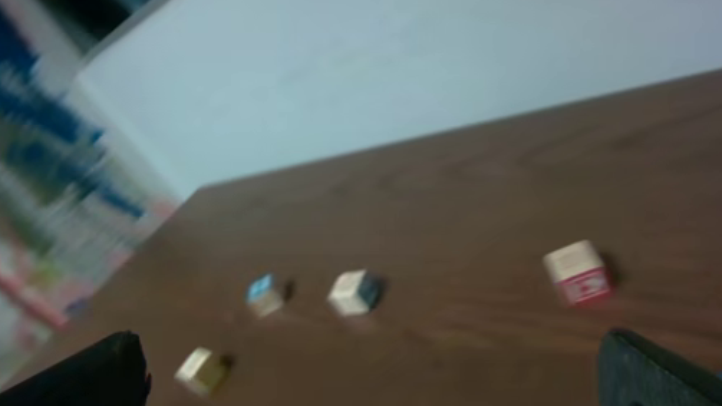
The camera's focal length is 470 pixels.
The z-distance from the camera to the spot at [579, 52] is 20.5 in.
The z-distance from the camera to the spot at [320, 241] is 23.8 in.
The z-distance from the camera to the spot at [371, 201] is 24.3 in.
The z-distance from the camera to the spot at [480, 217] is 18.7 in.
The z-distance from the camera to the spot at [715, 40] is 17.8 in.
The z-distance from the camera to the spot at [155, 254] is 34.9 in.
